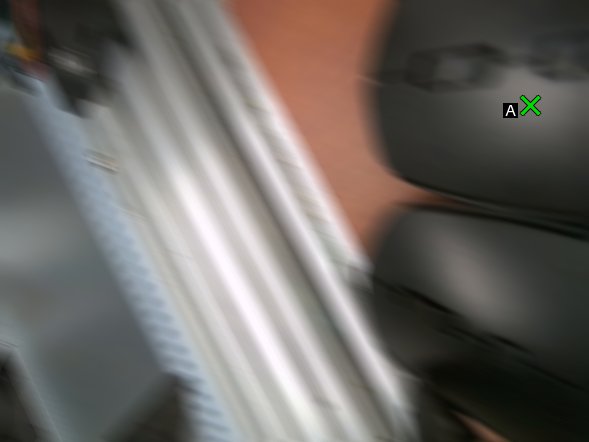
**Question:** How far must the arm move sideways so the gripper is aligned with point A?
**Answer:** 4.5 cm to the right

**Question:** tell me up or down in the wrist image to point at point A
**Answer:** up

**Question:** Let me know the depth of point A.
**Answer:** approximately 5.8 cm

